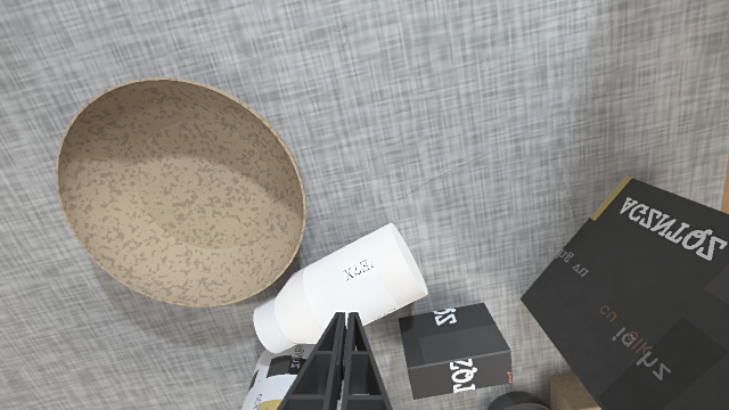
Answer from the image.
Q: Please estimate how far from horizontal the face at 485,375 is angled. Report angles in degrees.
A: 0
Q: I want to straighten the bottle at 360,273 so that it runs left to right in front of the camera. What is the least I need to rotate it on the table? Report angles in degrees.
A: 29
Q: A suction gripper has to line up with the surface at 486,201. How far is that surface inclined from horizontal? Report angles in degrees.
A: 0
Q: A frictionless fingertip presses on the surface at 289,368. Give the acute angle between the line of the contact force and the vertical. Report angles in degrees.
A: 90
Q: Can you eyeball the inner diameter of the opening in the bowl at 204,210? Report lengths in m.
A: 0.113
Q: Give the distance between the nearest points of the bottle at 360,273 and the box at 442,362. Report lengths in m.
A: 0.026
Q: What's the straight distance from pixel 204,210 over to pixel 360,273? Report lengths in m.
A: 0.095
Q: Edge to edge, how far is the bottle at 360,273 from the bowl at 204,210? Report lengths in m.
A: 0.008
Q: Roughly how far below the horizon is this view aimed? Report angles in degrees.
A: 70
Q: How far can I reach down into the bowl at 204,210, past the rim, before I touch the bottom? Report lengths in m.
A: 0.026
